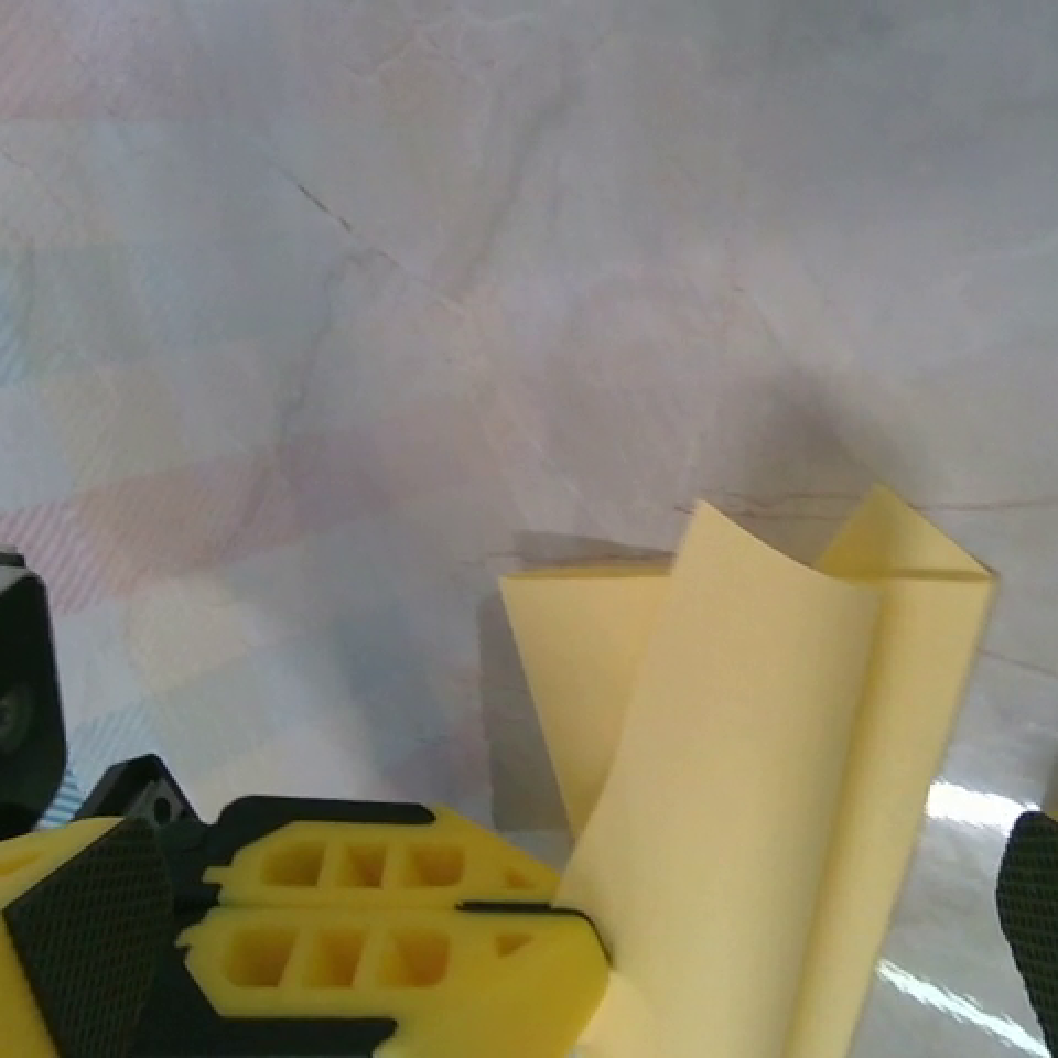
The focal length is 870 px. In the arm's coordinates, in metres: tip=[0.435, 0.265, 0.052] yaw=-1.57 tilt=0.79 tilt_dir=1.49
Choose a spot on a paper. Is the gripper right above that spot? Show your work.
Paper: pixel (785, 699)
Going straight down, the gripper lands at: (714, 758)
Offset right in the image ≈ 0.008 m
Offset up in the image ≈ 0.012 m
Image right, in the arm's axes = (cos(yaw), sin(yaw)) = (cos(-1.57), sin(-1.57)) = (0.001, -1.000)
Image up, in the arm's axes = (-sin(yaw), cos(yaw)) = (1.000, 0.001)
Move = offset right * image right + offset up * image up = 0.008 * (0.001, -1.000) + 0.012 * (1.000, 0.001) = (0.012, -0.008) m
New position = tip + move = (0.435, 0.265) + (0.012, -0.008) = (0.447, 0.257) m
Length of the move = sqrt(0.012^2 + (-0.008)^2) = 0.014 m
Lined up (within 0.02 m)? 0.014 < 0.02, so yes
